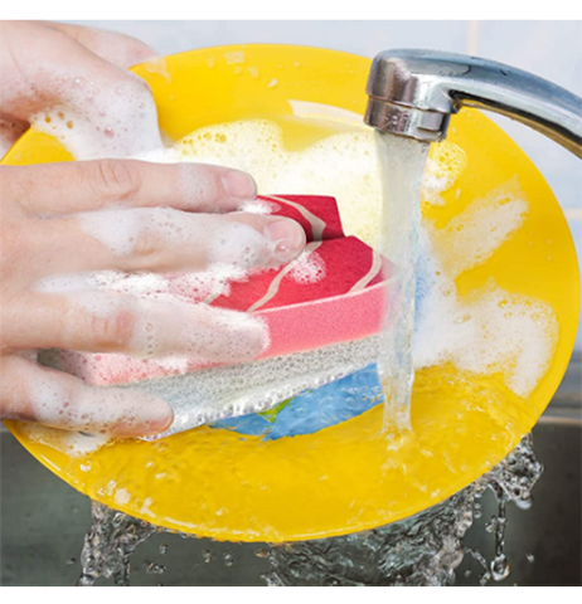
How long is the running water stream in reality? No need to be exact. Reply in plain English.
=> 10 centimetres or so.
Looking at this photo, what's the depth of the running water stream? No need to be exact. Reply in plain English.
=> I'd estimate 42 centimetres.
